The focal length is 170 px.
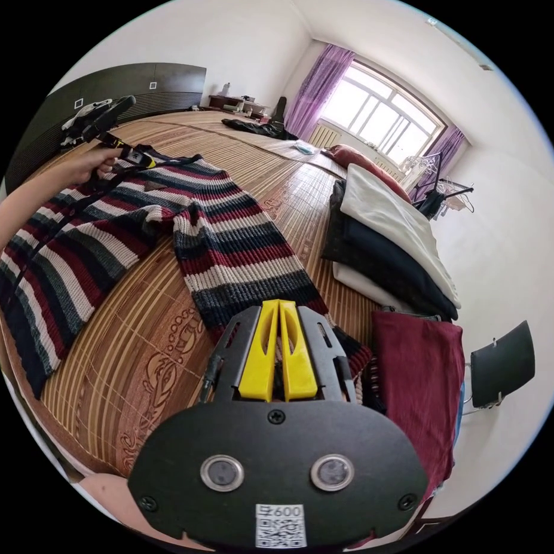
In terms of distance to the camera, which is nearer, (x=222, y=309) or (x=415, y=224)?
(x=222, y=309)

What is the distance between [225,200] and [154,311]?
0.841ft

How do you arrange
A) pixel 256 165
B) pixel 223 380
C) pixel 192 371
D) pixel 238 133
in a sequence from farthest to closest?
pixel 238 133 > pixel 256 165 > pixel 192 371 > pixel 223 380

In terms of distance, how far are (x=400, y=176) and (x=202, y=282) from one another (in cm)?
418.0

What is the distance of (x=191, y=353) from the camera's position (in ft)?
0.565

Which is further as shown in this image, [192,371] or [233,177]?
[233,177]

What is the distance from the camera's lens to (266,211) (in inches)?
14.21

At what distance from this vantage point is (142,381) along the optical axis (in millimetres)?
134

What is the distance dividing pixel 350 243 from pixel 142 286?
340 millimetres

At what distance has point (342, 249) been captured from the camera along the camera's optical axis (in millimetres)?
291

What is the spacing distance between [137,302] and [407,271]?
1.528 ft

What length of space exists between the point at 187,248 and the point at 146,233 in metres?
0.090

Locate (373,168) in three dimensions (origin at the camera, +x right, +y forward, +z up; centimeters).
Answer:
(69.6, 96.3, 80.2)

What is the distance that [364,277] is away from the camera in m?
0.314

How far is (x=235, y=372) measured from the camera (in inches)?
2.53

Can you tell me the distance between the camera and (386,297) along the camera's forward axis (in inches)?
12.38

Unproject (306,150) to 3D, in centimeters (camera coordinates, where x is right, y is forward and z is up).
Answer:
(18.8, 93.0, 83.6)

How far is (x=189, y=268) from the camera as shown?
8.67 inches

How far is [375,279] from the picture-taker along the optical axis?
307 mm

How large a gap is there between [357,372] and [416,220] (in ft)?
1.679

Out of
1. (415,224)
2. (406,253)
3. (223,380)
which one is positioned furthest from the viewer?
(415,224)

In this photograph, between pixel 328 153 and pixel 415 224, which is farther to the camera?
pixel 328 153

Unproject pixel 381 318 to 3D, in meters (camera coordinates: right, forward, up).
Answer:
(0.173, 0.241, -0.068)
